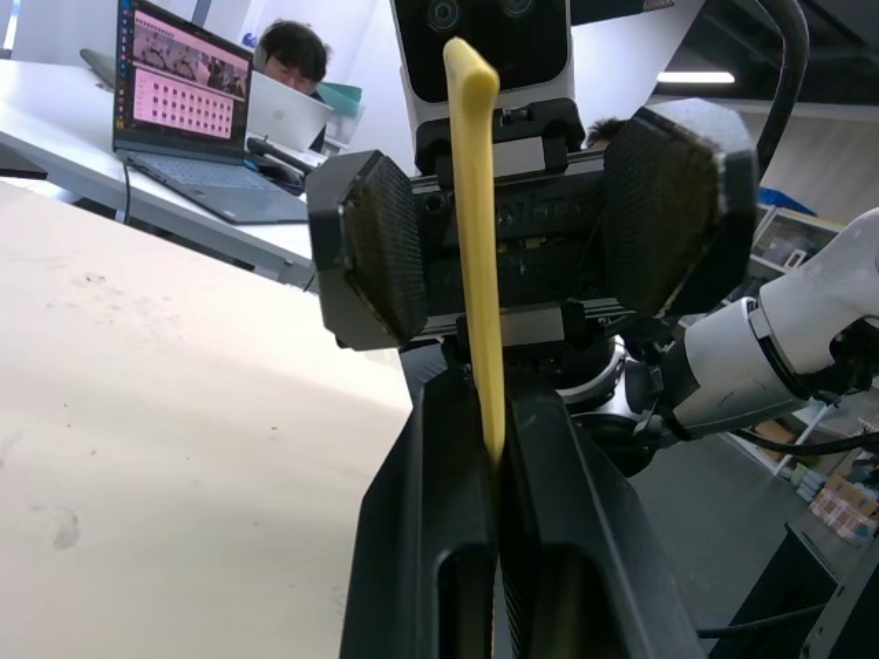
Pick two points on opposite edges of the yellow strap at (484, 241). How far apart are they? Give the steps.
True size ≈ 5.0 cm
Edges: (469, 44), (501, 456)
Apparent size = sqrt((501 - 469)^2 + (456 - 44)^2) = 413 px
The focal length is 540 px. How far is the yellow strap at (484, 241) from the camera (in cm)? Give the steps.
Distance from the camera = focal length * true size / apparent size = 540 * 5.0 / 413 = 6.5 cm
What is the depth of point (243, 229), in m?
0.843
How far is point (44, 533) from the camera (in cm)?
23.3
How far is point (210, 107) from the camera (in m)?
0.979
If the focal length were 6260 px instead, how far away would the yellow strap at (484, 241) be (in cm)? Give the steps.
Distance from the camera = focal length * true size / apparent size = 6260 * 5.0 / 413 = 75.8 cm
